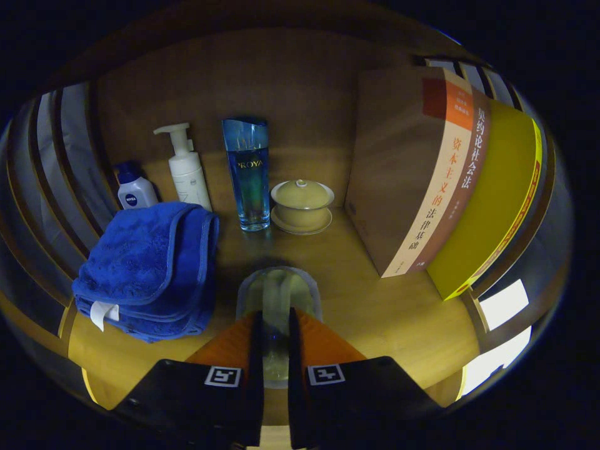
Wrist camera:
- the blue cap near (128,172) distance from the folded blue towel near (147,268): 22 centimetres
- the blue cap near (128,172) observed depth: 24 centimetres
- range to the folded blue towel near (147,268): 16 centimetres
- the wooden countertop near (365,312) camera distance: 20 centimetres
